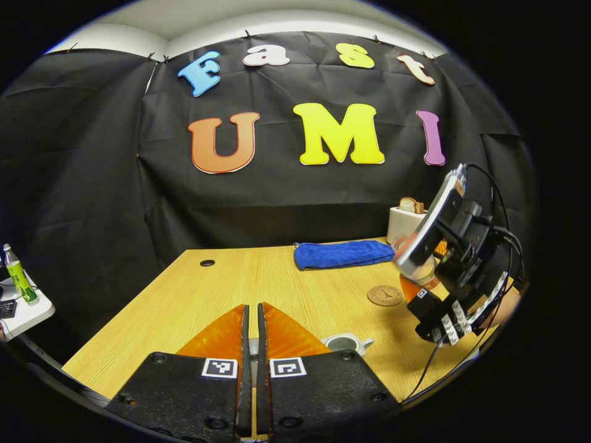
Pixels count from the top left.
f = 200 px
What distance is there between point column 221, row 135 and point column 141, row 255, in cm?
roughly 69.9 cm
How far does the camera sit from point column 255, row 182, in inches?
28.5 in.
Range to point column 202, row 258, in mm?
The camera is 631 mm from point column 202, row 258.
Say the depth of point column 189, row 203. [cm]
The depth is 72.1 cm.
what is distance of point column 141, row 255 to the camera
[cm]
Depth: 66.5 cm.
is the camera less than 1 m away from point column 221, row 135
yes
